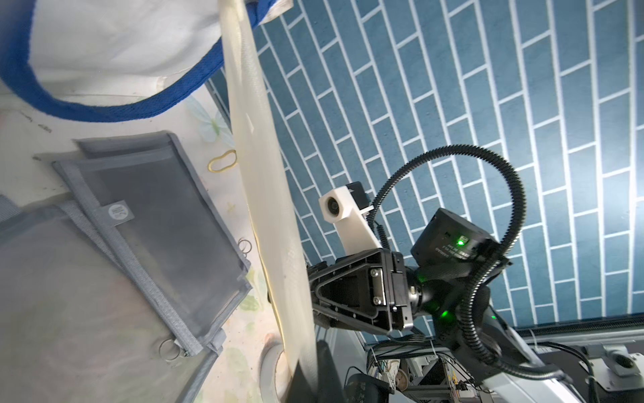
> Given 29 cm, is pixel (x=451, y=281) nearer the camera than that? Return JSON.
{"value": true}
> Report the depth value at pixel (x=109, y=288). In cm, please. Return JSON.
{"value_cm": 22.2}
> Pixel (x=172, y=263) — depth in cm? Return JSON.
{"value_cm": 27.9}
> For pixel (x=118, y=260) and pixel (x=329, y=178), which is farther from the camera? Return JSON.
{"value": "pixel (x=329, y=178)"}
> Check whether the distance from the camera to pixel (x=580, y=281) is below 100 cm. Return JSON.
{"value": true}
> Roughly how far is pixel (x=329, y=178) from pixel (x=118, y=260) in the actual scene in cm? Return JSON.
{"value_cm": 42.4}
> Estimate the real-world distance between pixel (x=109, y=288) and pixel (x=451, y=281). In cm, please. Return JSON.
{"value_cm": 34.1}
